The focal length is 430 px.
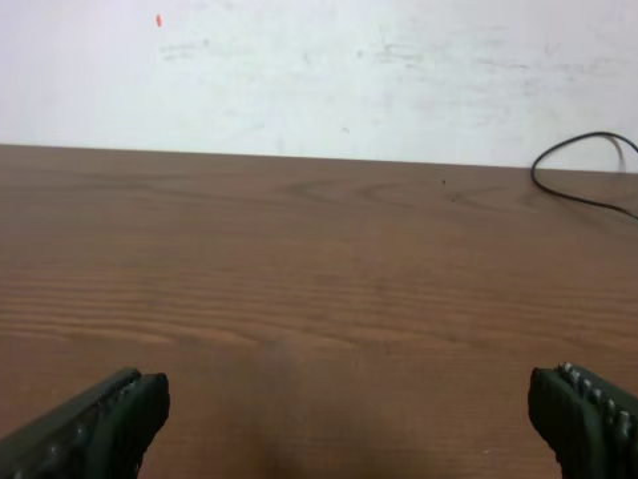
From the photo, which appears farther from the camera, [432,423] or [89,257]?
[89,257]

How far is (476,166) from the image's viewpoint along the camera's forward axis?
60.1 cm

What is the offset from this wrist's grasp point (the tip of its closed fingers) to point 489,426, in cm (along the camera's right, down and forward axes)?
(10.2, 8.5, 17.0)

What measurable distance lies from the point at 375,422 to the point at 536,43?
19.68 inches

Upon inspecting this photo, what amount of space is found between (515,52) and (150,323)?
517 mm

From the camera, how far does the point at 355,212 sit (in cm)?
48.8

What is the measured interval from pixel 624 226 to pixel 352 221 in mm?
320

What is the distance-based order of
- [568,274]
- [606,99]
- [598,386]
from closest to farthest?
[598,386]
[568,274]
[606,99]

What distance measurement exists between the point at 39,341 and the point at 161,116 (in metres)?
0.354

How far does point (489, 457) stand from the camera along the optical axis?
249 millimetres

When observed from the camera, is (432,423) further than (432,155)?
No

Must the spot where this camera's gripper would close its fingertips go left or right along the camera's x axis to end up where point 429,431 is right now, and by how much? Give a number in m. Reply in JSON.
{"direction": "right", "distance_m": 0.063}

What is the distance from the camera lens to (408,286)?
0.381m

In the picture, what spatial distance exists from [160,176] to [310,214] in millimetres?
204

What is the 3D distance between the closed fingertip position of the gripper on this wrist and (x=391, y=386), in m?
0.213

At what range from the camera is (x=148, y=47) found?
0.546m

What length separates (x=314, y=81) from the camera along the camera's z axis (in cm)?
55.7

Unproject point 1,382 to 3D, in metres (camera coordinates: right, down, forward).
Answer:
(-0.205, 0.093, 0.295)

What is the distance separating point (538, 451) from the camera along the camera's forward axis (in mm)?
252

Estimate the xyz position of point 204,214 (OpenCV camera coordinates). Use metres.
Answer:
(-0.122, -0.026, 0.476)

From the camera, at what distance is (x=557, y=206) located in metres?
0.512

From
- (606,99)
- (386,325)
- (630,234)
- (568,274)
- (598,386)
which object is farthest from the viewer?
(606,99)

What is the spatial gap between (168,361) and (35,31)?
1.545 ft

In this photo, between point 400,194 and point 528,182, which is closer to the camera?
point 400,194

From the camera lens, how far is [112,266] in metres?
0.400

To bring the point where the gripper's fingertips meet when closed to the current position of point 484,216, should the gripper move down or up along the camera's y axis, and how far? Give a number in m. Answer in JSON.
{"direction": "up", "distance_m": 0.061}

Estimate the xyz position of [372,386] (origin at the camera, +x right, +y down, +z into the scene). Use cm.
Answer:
(3.7, 10.0, 29.2)
